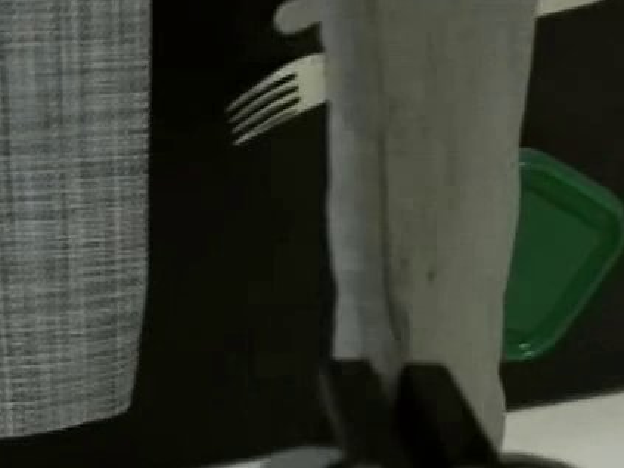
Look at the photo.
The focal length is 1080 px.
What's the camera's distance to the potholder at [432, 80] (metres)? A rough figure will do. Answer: ~0.15 m.
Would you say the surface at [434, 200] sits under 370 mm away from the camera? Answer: Yes.
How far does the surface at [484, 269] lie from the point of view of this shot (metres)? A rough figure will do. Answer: ~0.17 m.
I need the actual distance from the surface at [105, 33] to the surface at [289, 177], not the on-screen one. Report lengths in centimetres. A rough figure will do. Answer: ~10 cm.
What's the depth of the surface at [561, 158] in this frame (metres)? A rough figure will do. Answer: ~0.52 m.
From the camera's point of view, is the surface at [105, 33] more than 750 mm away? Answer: No.
